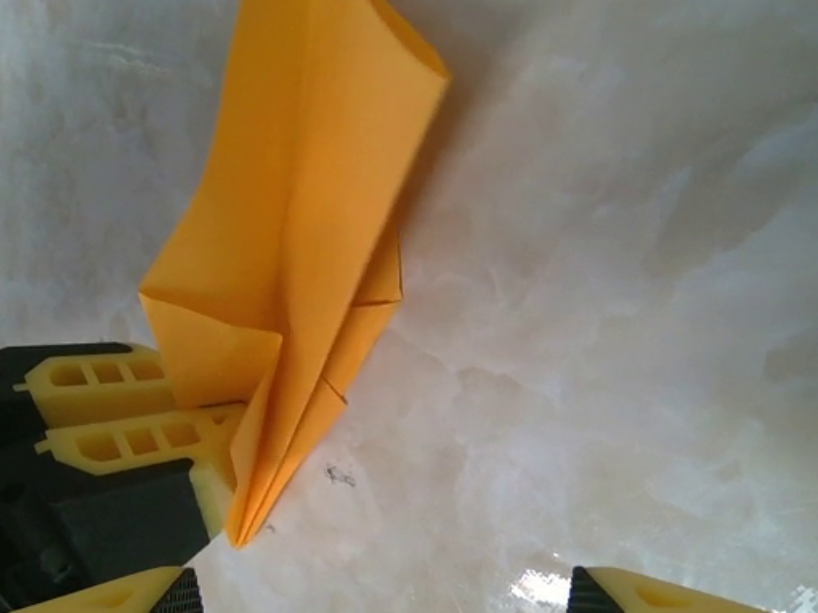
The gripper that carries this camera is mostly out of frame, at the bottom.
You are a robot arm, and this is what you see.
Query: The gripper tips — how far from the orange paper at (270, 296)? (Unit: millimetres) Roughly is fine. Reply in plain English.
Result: The Euclidean distance from the gripper fingertips to the orange paper is 116 mm.
